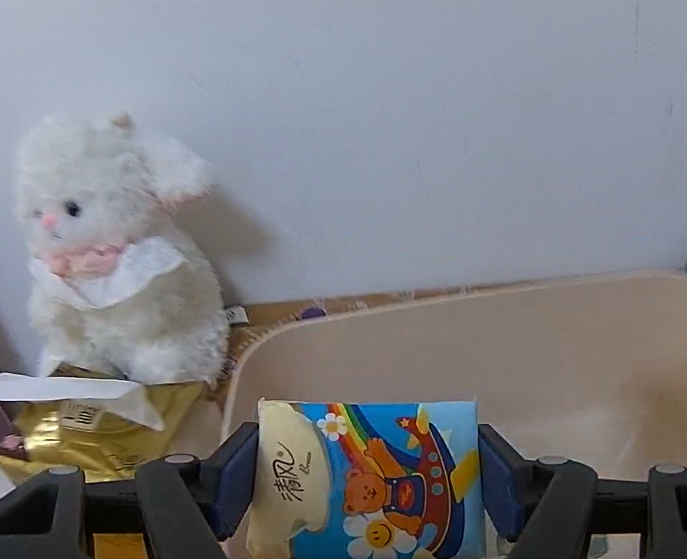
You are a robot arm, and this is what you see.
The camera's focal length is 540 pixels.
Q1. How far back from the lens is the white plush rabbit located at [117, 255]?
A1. Around 34.7 cm

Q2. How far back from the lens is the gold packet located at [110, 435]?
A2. Around 28.7 cm

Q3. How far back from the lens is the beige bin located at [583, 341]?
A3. Around 31.2 cm

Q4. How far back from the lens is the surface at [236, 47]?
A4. Around 37.6 cm

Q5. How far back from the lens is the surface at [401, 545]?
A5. Around 12.1 cm

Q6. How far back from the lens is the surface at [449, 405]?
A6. Around 13.9 cm

